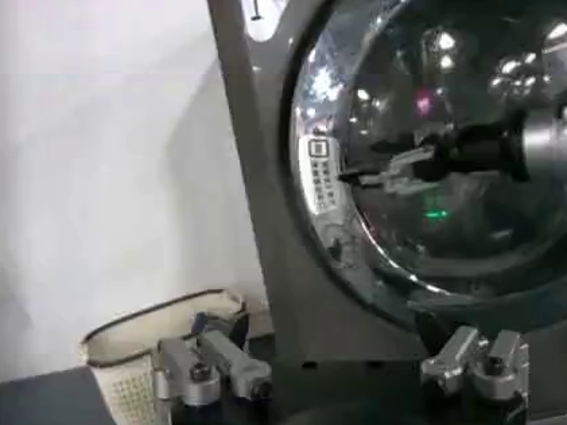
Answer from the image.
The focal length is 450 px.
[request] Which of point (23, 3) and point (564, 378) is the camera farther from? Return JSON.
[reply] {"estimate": "point (23, 3)"}
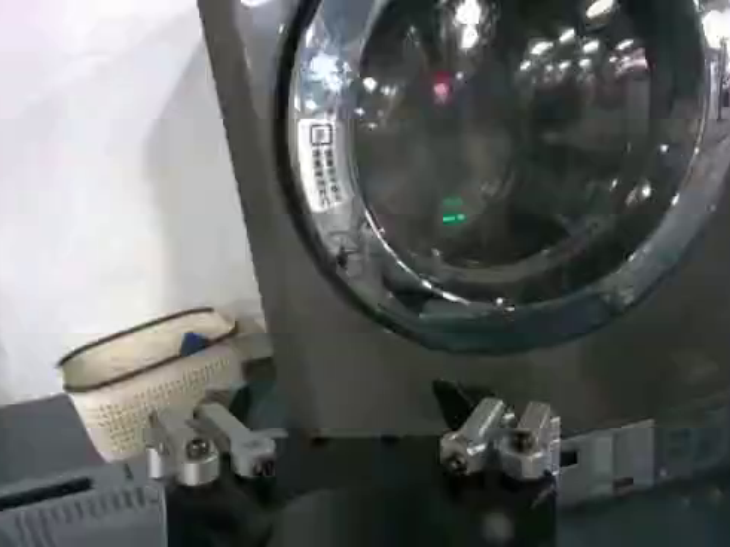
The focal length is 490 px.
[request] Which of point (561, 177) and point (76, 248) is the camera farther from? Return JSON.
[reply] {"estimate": "point (76, 248)"}
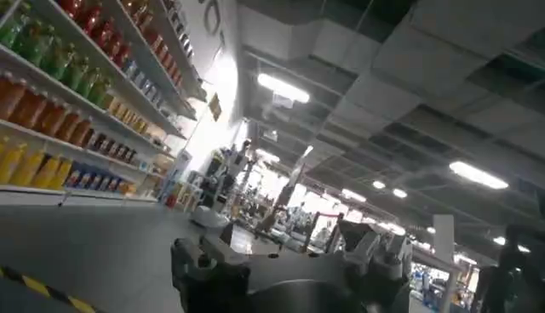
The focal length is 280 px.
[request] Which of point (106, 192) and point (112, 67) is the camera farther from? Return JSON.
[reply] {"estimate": "point (106, 192)"}
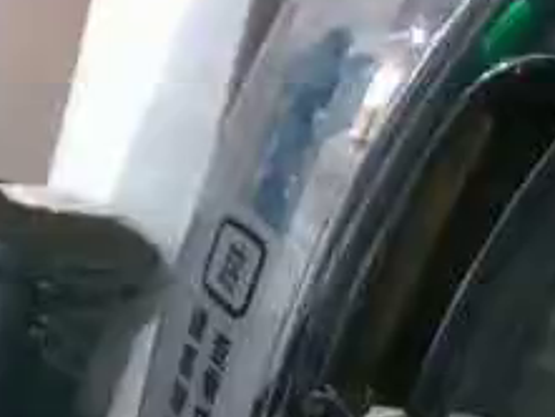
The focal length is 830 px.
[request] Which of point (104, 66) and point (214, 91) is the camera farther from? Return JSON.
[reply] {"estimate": "point (104, 66)"}
